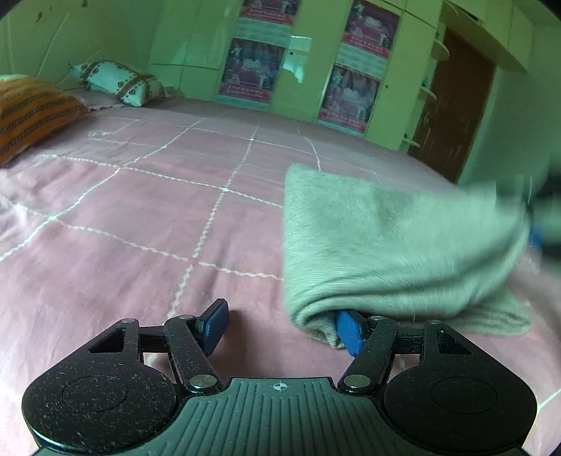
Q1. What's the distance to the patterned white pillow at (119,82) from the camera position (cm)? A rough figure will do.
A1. Roughly 65cm.

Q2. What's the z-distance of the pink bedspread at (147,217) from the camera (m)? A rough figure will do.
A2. The depth is 0.22m.

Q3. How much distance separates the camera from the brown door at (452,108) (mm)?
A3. Approximately 2084mm.

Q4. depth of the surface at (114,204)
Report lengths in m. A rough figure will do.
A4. Approximately 0.22m.

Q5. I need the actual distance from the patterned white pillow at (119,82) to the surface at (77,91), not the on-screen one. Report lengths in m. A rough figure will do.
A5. Looks like 0.18m.

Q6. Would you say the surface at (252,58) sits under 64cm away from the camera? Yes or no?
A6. no

